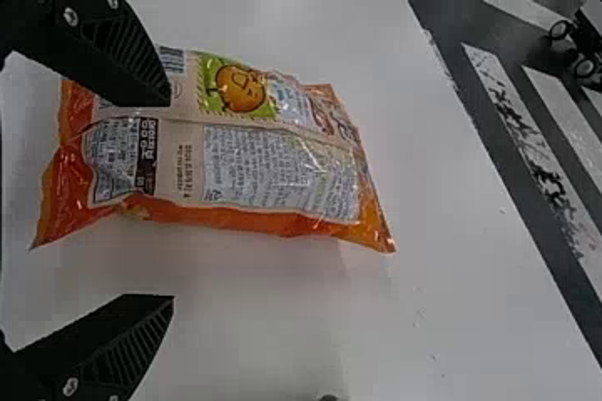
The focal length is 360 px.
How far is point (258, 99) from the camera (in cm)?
24.7
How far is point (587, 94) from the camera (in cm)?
336.1
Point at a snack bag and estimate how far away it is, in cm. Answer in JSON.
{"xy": [241, 159], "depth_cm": 22.1}
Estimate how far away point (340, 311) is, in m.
0.272
